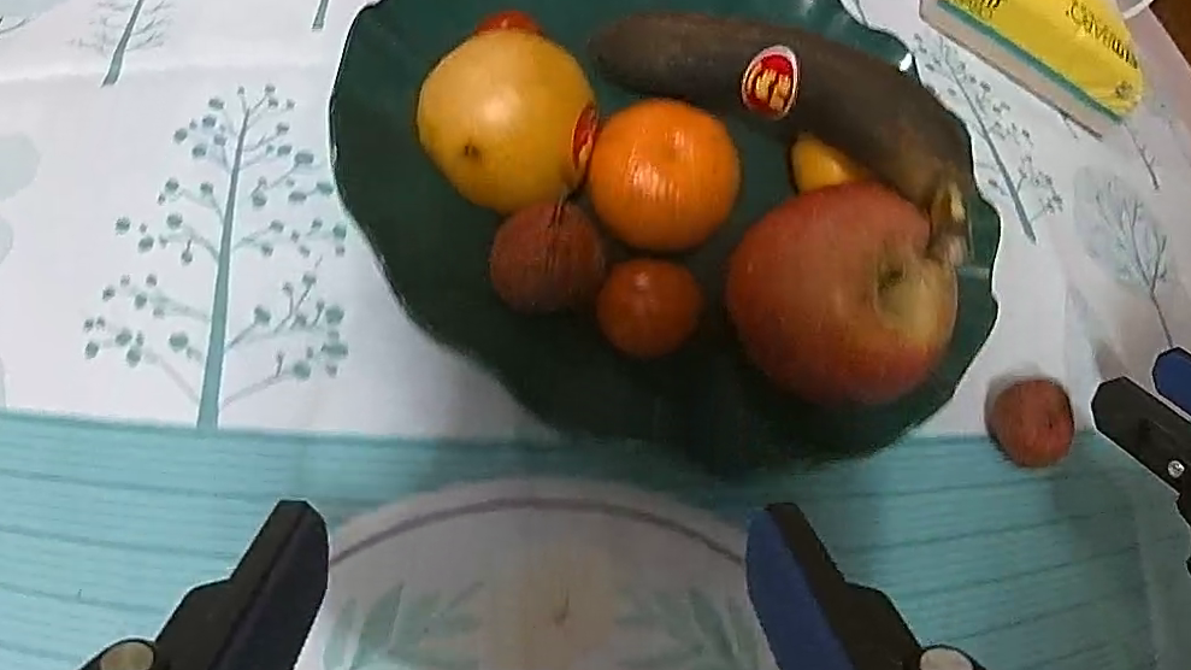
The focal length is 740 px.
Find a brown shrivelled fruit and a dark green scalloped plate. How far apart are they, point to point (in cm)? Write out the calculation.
Brown shrivelled fruit: at (548, 252), depth ~ 19.7 cm
Dark green scalloped plate: at (702, 404), depth ~ 20.1 cm
Gap in the image plane ~ 6.0 cm
Depth gap = 20.1 - 19.7 = 0.4 cm
Straight-line distance = sqrt(gap in the image plane**2 + depth gap**2) = sqrt(6.0**2 + 0.4**2) = 6.0 cm
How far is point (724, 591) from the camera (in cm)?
19.1
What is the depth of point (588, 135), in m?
0.207
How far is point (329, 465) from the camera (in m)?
0.192
